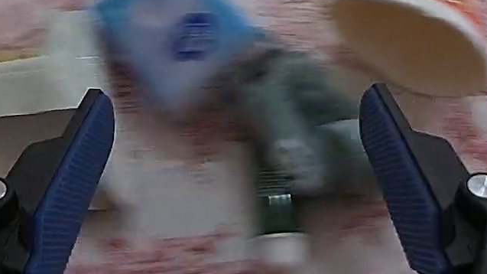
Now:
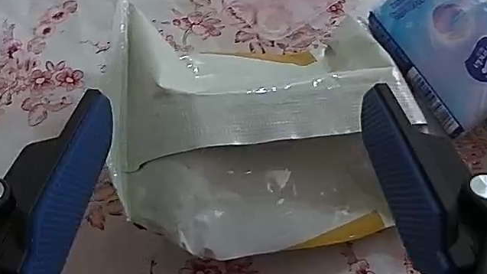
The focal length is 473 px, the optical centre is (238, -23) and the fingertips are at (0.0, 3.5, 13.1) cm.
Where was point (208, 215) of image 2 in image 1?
out of view
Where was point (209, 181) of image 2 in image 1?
out of view
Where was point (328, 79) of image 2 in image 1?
out of view
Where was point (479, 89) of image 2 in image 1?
[184, 68]
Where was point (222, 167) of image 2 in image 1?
out of view
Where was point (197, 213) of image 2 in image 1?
out of view
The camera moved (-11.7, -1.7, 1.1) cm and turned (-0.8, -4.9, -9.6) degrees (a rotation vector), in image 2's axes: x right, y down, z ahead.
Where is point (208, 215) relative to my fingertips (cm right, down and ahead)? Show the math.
In image 1: out of view, so can't triangulate
Depth by eye ≈ 12.0 cm
Right of the camera ≈ -0.8 cm
Down from the camera ≈ 6.6 cm
Offset = (right, down, depth) - fingertips = (-0.8, 6.6, 12.0) - (0.0, 3.5, 13.1) = (-0.8, 3.1, -1.1) cm
Between the fingers? no
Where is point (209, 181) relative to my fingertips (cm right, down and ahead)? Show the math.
In image 1: out of view, so can't triangulate
Depth by eye ≈ 12.4 cm
Right of the camera ≈ -0.8 cm
Down from the camera ≈ 5.7 cm
Offset = (right, down, depth) - fingertips = (-0.8, 5.7, 12.4) - (0.0, 3.5, 13.1) = (-0.8, 2.2, -0.7) cm
Between the fingers? no
